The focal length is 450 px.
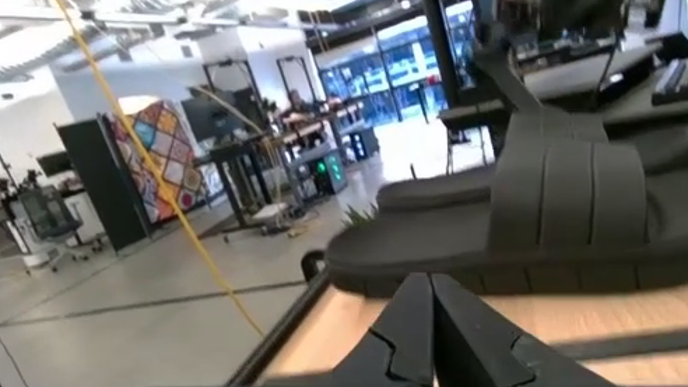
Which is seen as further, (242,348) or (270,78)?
(270,78)

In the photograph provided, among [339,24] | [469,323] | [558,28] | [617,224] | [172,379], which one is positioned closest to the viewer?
[469,323]

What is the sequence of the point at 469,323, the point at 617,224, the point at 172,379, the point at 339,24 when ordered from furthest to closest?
1. the point at 339,24
2. the point at 172,379
3. the point at 617,224
4. the point at 469,323

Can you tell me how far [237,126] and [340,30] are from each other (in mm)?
1771

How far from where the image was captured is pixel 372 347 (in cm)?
6.8

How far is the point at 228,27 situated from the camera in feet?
18.151

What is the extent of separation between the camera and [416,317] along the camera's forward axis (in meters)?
0.078

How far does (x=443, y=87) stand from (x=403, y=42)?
4294 millimetres

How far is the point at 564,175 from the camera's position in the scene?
0.238 metres

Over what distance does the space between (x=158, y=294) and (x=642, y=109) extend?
377.2 centimetres

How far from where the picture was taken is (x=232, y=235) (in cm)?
502.6

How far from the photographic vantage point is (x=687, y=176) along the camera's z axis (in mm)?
264

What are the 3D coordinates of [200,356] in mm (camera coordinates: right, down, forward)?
(-798, 919, 2580)

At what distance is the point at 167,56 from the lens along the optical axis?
556.9 cm

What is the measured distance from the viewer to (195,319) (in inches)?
122.35

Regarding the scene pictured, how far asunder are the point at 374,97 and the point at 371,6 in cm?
108.9

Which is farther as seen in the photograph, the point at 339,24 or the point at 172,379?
the point at 339,24

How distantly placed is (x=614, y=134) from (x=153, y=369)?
2608mm

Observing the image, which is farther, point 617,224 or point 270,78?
point 270,78

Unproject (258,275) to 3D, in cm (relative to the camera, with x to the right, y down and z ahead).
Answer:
(-66.0, 64.3, 357.1)

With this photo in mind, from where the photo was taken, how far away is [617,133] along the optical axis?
96.4 centimetres

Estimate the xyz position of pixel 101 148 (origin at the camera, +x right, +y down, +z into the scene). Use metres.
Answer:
(-2.635, -0.484, 5.199)

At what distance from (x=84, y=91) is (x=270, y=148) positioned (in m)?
2.255
